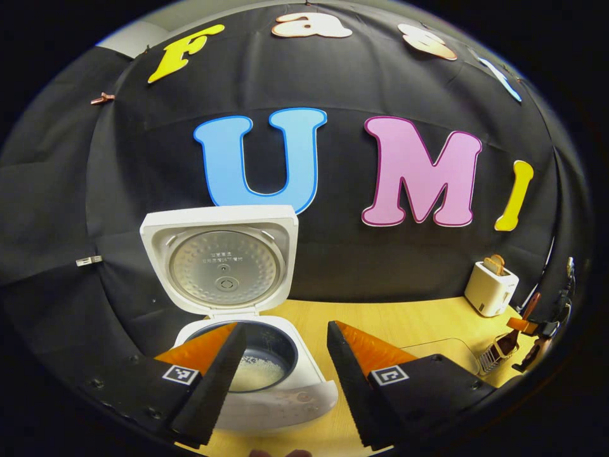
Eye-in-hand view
(1) Is the white rice cooker at (262, 375) nearer the camera than the spot at pixel (180, 113), or is it the reverse?
Solution: Should be the white rice cooker at (262, 375).
(2) Find the real distance, not the image one, between the white rice cooker at (262, 375) and the yellow wooden table at (421, 324). Round it.
Solution: 50 cm or so.
(3) What's the additional depth of the spot at pixel (366, 281) compared with the spot at pixel (387, 178)? Round it.
Solution: About 16 cm.
(4) How far is the yellow wooden table at (421, 324) from where the picture was taken? Round it.
Solution: I'd estimate 50 cm.
(5) Looking at this photo, what's the depth of the spot at pixel (139, 193)? Round it.
Solution: 51 cm from the camera.
(6) Measure how far the spot at pixel (356, 196) and the spot at pixel (170, 249) are from each other. Round it.
Solution: That's roughly 41 cm.
(7) Tell me how much more distant the spot at pixel (356, 196) is than the spot at pixel (170, 249). Round it.
Solution: The spot at pixel (356, 196) is farther by 21 cm.
(8) How far is the spot at pixel (287, 326) from me, looking through this camera? Round it.
Solution: 36 cm.
